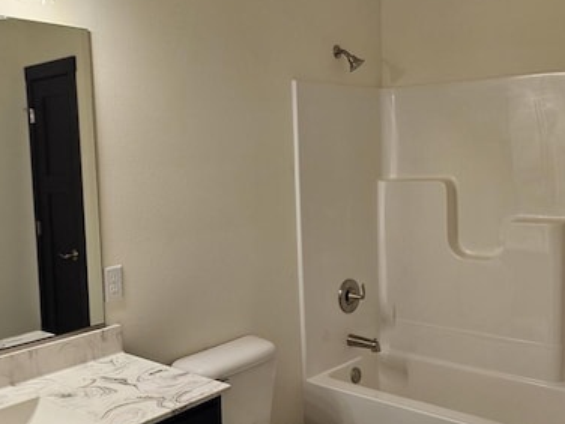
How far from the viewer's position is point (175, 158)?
2383 mm

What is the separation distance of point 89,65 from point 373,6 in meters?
1.81

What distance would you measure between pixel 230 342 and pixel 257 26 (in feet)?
4.32

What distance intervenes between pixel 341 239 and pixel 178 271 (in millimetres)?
1029

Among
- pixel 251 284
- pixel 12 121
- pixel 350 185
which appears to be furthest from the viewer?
pixel 350 185

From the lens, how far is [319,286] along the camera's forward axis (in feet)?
9.98

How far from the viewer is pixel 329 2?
3.07 meters

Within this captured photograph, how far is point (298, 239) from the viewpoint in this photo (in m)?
2.95

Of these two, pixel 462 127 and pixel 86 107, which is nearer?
pixel 86 107

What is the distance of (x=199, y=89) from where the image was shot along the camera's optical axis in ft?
8.08

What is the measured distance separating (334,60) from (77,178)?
4.96 ft

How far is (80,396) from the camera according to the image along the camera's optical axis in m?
1.76

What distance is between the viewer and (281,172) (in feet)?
9.36

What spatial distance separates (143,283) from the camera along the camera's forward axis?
228cm

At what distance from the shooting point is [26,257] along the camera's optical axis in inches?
77.6

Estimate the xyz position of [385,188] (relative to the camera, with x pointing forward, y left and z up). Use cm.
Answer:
(338, -54, 12)

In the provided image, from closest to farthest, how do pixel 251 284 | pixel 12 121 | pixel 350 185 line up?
pixel 12 121 < pixel 251 284 < pixel 350 185

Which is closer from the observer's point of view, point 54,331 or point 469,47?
point 54,331

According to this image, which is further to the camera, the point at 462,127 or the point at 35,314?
the point at 462,127

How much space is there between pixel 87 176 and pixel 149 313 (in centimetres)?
55

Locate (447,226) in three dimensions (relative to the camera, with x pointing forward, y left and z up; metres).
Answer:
(3.18, -0.81, -0.07)

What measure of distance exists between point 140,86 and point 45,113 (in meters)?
0.38

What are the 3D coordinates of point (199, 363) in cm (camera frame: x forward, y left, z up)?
(229, 30, -54)
